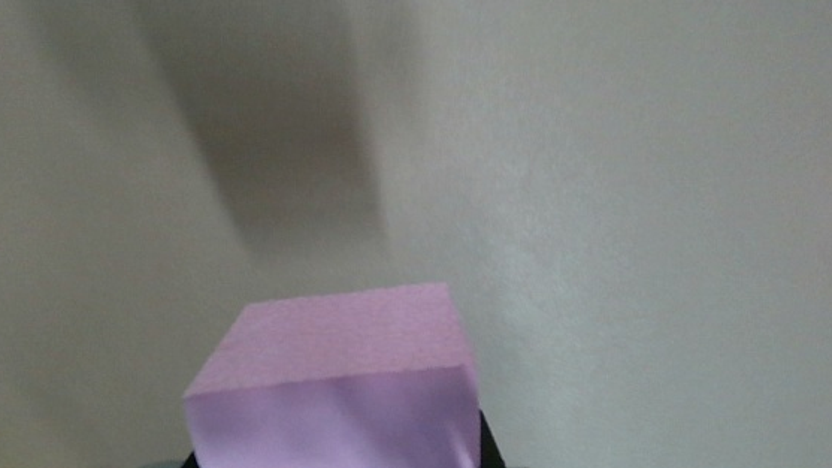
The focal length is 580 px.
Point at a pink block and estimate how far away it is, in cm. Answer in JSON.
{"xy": [332, 407], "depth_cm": 11.4}
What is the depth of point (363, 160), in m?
0.250
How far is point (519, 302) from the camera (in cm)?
27.9
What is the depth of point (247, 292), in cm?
27.5
